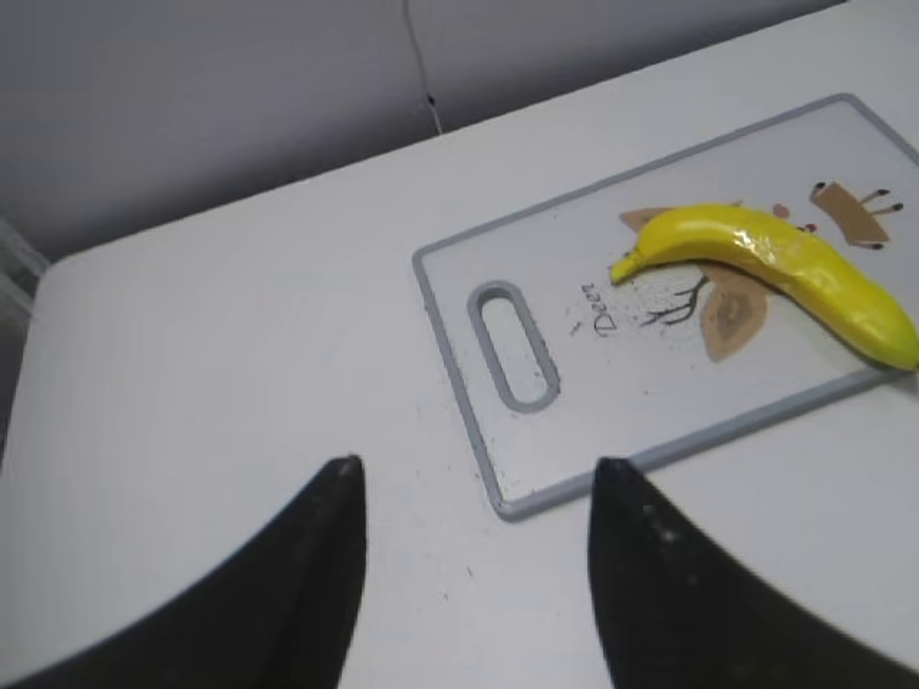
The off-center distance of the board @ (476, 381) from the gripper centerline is 0.6 cm to the right.
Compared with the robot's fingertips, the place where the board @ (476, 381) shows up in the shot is higher.
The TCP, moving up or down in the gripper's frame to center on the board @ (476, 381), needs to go 12.9 cm down.
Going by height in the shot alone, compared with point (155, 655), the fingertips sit higher.
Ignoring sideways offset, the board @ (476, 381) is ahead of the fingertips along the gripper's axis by 32.3 cm.
